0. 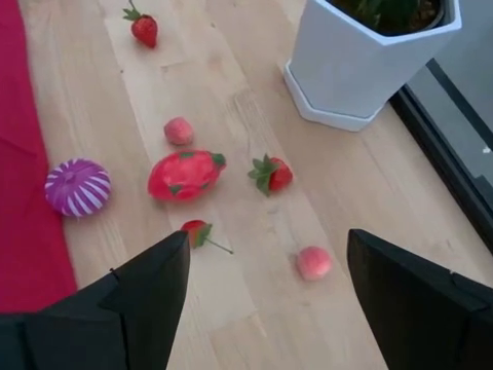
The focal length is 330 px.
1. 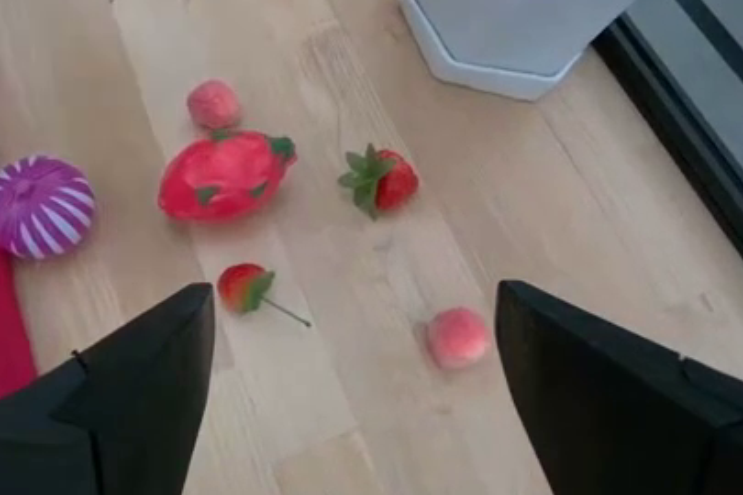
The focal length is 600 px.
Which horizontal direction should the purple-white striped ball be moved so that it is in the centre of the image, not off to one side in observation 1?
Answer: Right.
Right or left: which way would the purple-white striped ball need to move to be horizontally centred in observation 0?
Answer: Right.
